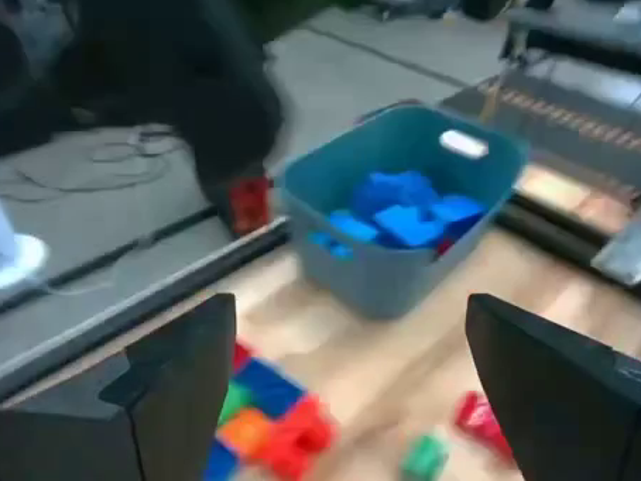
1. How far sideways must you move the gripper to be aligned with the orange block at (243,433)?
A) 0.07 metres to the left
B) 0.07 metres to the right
A
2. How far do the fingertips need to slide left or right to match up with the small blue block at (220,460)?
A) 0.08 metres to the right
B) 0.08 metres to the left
B
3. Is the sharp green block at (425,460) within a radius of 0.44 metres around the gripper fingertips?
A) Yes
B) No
A
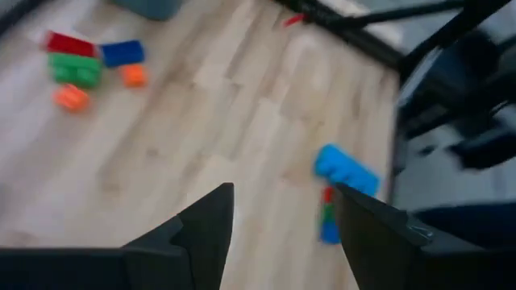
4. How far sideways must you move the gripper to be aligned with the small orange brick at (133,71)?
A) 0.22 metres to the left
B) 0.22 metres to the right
A
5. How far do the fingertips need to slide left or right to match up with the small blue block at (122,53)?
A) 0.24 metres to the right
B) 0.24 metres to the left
B
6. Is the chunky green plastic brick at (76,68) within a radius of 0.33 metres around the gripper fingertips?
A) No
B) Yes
A
